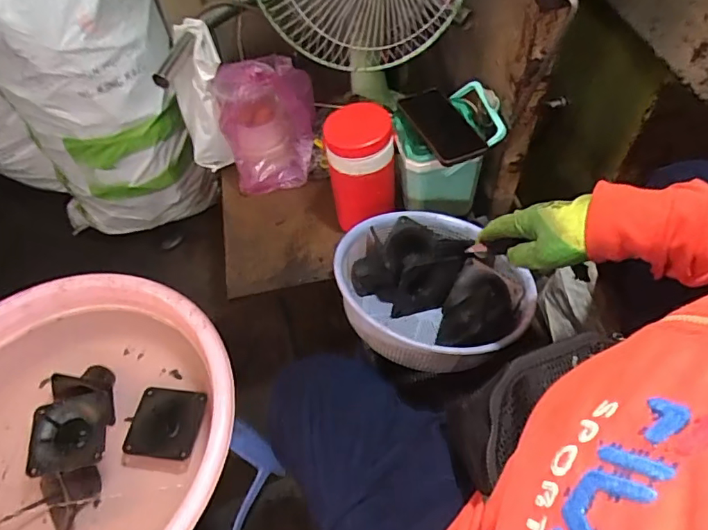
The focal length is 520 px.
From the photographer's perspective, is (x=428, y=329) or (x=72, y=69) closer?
(x=428, y=329)

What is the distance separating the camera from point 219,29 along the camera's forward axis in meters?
1.05

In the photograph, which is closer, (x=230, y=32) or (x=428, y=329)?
(x=428, y=329)

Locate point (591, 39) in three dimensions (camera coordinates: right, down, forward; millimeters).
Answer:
(316, -301, 687)

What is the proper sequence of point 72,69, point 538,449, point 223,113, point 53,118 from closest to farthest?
point 538,449
point 223,113
point 72,69
point 53,118

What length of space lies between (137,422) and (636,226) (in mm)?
649

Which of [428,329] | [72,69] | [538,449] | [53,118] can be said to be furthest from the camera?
[53,118]

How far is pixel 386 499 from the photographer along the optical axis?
1.497ft

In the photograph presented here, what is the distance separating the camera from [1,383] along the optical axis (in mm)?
781

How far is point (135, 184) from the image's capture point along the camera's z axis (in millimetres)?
1328

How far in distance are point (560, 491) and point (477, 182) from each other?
70.1cm

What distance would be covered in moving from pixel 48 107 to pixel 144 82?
205mm

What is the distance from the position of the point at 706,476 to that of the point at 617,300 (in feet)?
2.85

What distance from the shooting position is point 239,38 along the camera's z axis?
3.526 ft

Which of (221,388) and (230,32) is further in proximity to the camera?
(230,32)

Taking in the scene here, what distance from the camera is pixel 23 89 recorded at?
1.05m

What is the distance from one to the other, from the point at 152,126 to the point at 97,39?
0.20 meters

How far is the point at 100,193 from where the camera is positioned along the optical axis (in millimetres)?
1320

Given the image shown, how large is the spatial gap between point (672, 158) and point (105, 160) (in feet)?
3.90

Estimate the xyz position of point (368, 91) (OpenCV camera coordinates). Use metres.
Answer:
(0.026, -0.314, 0.932)

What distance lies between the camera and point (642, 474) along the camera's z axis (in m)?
0.17

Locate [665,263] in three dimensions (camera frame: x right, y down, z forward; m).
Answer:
(0.272, -0.001, 0.450)

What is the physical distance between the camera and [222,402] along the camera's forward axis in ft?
2.07
